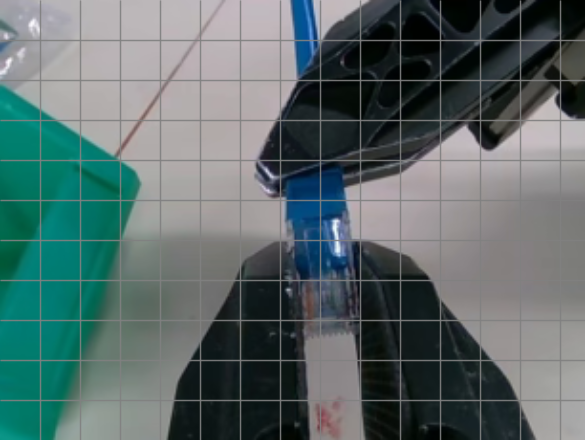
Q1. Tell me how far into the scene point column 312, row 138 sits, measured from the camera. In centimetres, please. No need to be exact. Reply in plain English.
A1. Approximately 9 centimetres.

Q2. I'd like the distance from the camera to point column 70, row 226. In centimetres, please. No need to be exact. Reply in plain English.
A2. The depth is 19 centimetres.

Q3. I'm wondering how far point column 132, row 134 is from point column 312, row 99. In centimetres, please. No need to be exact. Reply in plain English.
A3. It comes to 23 centimetres.

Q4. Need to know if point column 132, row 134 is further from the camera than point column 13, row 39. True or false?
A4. false

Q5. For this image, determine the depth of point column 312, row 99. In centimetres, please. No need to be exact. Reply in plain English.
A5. It's about 10 centimetres away.

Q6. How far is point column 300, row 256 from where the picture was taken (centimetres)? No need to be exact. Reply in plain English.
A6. The depth is 9 centimetres.

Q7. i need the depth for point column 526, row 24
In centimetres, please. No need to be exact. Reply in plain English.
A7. Depth: 10 centimetres.

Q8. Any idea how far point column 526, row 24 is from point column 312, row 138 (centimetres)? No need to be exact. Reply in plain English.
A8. Around 4 centimetres, point to point.

